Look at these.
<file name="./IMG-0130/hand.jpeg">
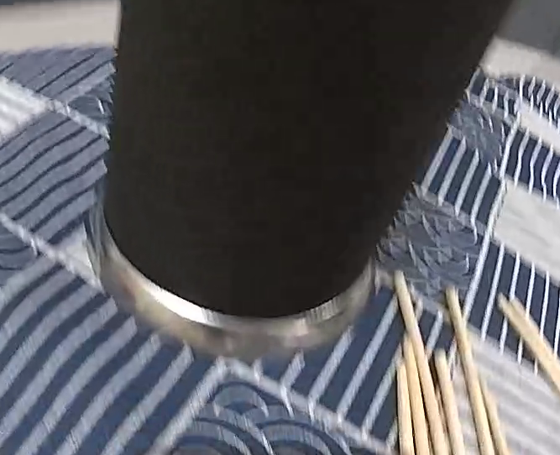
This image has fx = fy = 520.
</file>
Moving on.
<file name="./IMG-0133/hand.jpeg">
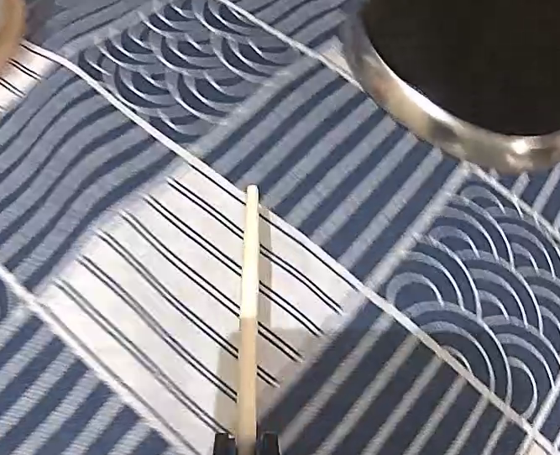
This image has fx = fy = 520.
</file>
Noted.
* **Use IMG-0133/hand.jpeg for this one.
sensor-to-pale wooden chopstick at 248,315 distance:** 15.1 cm
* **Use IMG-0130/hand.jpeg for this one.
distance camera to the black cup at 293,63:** 11.0 cm
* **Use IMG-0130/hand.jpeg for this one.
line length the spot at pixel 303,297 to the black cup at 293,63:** 8.7 cm
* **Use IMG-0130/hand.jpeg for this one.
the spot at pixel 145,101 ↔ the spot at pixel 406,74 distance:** 6.6 cm
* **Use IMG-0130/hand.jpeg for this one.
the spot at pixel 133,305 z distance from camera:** 17.8 cm
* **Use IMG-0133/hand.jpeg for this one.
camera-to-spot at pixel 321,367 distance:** 15.2 cm
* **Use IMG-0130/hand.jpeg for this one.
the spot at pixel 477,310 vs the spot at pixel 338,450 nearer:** the spot at pixel 338,450
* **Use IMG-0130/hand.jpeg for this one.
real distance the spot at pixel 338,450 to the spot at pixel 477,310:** 10.5 cm
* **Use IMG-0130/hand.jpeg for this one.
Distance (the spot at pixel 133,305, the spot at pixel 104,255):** 2.4 cm
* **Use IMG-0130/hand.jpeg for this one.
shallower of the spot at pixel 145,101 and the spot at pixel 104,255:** the spot at pixel 145,101
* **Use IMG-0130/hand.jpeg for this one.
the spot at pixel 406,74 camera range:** 11.4 cm
